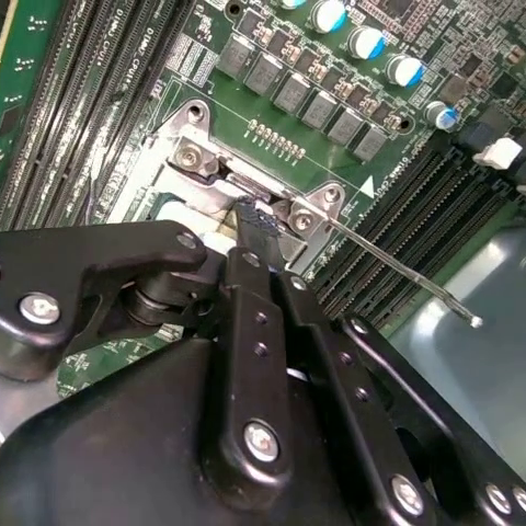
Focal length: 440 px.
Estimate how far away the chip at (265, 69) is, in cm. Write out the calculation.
Real span ≈ 1.1 cm
Endpoints: (252, 90), (273, 58)
Span in the image = √((273 − 252)² + (90 − 58)²) = 38 px
Distance from the camera = focal length × real span / span in the image = 440 × 1.1 / 38 = 12.7 cm
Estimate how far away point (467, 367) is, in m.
0.154
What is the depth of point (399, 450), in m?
0.074
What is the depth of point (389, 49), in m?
0.130
